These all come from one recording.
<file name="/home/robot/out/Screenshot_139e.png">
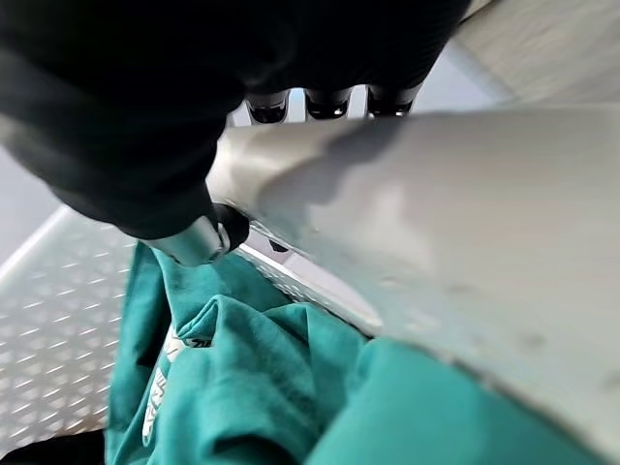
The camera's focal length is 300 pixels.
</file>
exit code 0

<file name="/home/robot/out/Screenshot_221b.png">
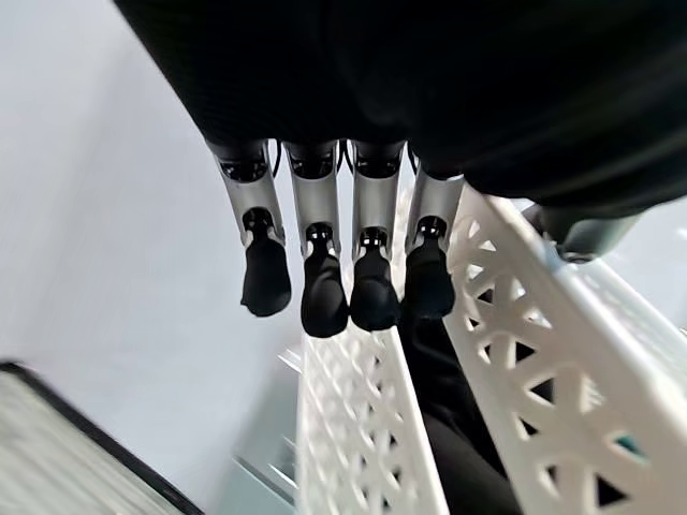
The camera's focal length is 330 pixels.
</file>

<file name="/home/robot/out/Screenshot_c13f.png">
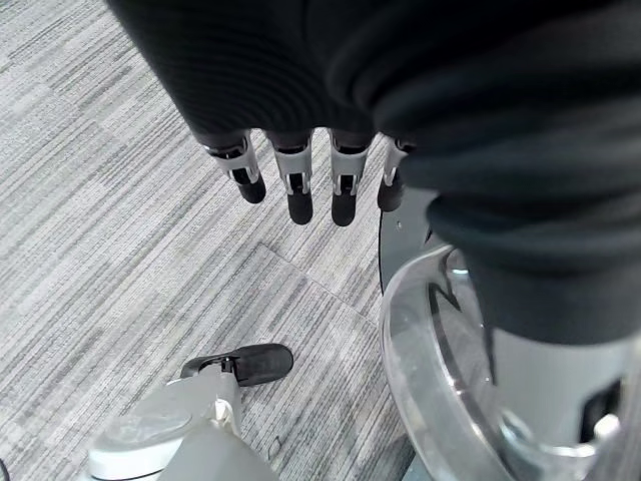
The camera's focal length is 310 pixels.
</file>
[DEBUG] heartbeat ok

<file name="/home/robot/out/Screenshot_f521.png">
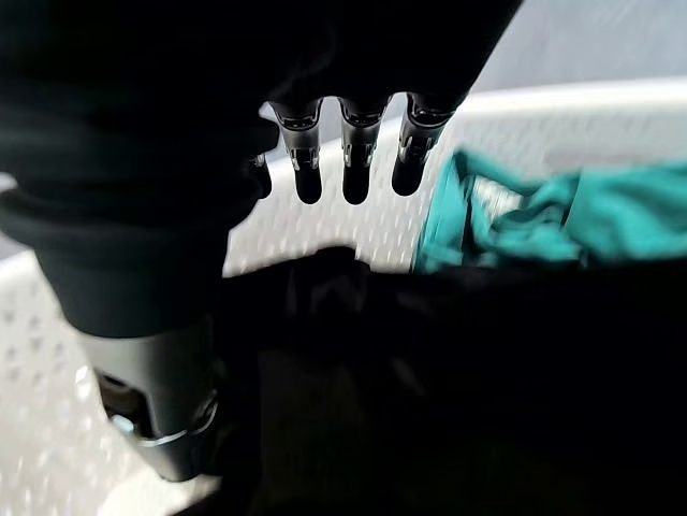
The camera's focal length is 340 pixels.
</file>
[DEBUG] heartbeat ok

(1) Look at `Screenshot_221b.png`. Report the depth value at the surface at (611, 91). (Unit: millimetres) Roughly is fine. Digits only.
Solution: 60
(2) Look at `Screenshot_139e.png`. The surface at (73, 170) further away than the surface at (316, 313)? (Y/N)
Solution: N
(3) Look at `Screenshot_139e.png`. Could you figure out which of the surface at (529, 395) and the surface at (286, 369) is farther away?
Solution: surface at (286, 369)
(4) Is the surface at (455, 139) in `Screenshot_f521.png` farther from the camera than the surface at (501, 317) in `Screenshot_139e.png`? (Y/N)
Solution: Y
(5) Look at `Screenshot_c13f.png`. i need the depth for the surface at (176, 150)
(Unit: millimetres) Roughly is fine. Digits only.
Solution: 575
